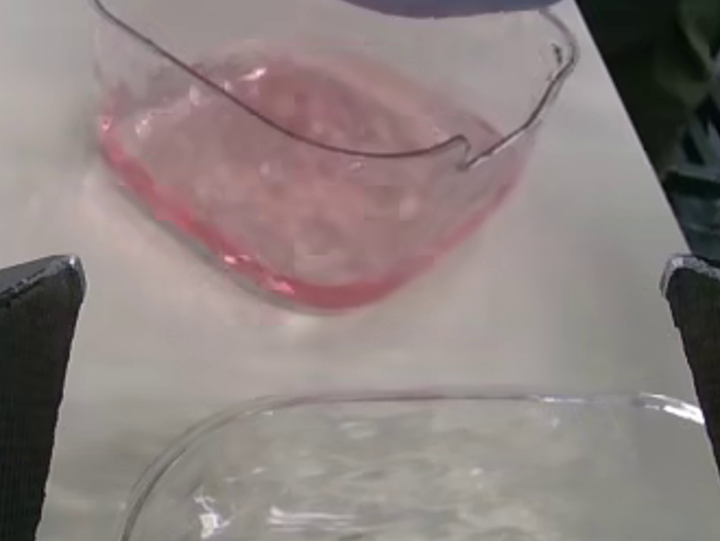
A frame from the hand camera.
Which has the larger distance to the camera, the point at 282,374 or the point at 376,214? the point at 376,214
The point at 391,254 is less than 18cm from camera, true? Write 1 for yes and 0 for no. 0
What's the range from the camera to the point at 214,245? ~30.1cm
